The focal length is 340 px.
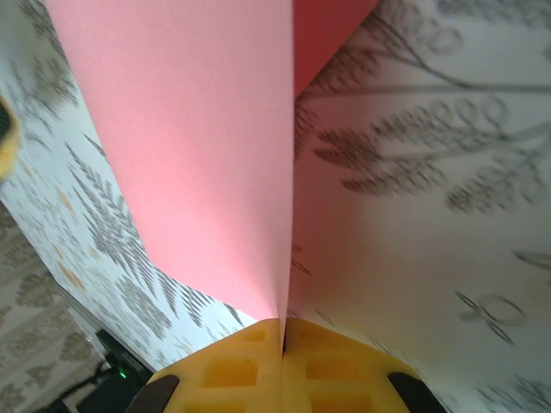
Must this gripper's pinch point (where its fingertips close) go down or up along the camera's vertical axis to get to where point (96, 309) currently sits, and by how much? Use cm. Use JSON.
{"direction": "down", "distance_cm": 8.0}

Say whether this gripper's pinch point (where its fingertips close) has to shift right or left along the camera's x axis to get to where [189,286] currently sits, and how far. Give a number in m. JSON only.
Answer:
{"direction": "left", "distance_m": 0.036}

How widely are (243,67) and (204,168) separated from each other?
0.102 ft

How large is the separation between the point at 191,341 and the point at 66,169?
0.375ft

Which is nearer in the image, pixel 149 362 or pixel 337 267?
pixel 337 267

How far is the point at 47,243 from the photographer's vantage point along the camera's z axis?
0.36 m

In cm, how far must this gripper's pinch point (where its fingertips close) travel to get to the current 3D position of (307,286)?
1.7

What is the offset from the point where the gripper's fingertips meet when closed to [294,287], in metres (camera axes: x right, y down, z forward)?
(0.003, -0.013, -0.001)

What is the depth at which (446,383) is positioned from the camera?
73mm

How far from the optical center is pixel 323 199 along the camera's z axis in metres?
0.07

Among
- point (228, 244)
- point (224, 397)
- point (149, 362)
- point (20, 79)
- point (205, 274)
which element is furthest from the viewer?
point (149, 362)

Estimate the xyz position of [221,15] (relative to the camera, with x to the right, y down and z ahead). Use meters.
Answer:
(-0.010, -0.034, 0.059)

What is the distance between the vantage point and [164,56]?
0.241ft

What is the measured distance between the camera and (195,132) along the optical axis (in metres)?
0.08

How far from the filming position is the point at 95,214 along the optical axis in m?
0.18

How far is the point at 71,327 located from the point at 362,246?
2.335 feet

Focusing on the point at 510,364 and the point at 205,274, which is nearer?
the point at 510,364

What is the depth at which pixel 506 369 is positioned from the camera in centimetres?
6.1

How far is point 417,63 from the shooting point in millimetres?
45

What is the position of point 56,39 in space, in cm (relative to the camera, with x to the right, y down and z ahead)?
(-7.3, -5.5, 10.9)

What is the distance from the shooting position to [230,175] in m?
0.08

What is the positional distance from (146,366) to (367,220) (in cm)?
36.5

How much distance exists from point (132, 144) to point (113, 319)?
28.9 cm

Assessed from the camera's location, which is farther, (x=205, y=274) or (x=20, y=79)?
(x=20, y=79)

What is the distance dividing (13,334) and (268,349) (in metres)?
0.67

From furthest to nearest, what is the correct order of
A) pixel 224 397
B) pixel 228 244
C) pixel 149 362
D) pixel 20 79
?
pixel 149 362 → pixel 20 79 → pixel 228 244 → pixel 224 397

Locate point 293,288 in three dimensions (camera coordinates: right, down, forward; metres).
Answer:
(0.004, 0.023, 0.092)
